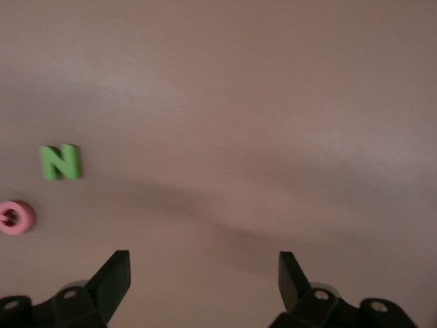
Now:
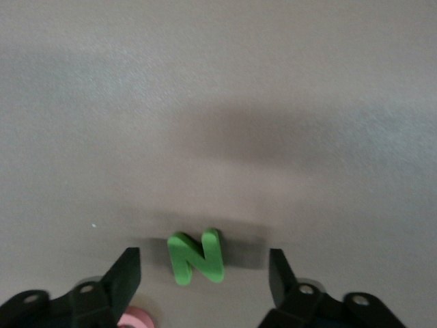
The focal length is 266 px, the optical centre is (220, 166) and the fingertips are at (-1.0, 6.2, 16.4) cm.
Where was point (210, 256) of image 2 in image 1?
[68, 159]
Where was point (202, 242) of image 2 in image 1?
[63, 149]
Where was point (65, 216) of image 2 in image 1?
out of view
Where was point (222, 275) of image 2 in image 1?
[77, 173]
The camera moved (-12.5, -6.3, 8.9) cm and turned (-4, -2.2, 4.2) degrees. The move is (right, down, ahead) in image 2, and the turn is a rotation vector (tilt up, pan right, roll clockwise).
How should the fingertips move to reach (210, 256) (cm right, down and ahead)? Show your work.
Same point in image 1: (68, 159)
Lens distortion: small
Corrected for the turn = (68, 159) rotated by (4, 2.2, -4.2) degrees = (80, 151)
Disparity in x = 80 − 210 = -130 px
Pixels from centre = 80 − 220 = -140 px
Depth = (focal length × move right − pixels from centre × move ahead) / disparity = (266 × (-12.5) − (-140) × 8.9) / (-130) = (-3325 − (-1246)) / (-130) = -2079 / (-130) = 16.0 cm
Right of the camera = (x − centre x) × depth / focal length = (210 − 220) × 16.0 / 266 = -0.6 cm
Down from the camera = (y − centre y) × depth / focal length = (256 − 166) × 16.0 / 266 = 5.4 cm
From the fingertips = (right, down, depth) − fingertips = (-0.6, 5.4, 16.0) − (-1.0, 6.2, 16.4) = (0.4, -0.8, -0.4) cm
Between the fingers? yes
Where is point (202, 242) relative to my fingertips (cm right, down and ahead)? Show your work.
Same point in image 1: (63, 149)
Lens distortion: small
Corrected for the turn = (63, 149) rotated by (4, 2.2, -4.2) degrees = (74, 142)
Disparity in x = 74 − 202 = -128 px
Pixels from centre = 74 − 220 = -146 px
Depth = (focal length × move right − pixels from centre × move ahead) / disparity = (266 × (-12.5) − (-146) × 8.9) / (-128) = (-3325 − (-1299.4)) / (-128) = -2025.6 / (-128) = 15.8 cm
Right of the camera = (x − centre x) × depth / focal length = (202 − 220) × 15.8 / 266 = -1.1 cm
Down from the camera = (y − centre y) × depth / focal length = (242 − 166) × 15.8 / 266 = 4.5 cm
From the fingertips = (right, down, depth) − fingertips = (-1.1, 4.5, 15.8) − (-1.0, 6.2, 16.4) = (-0.1, -1.7, -0.6) cm
Between the fingers? maybe
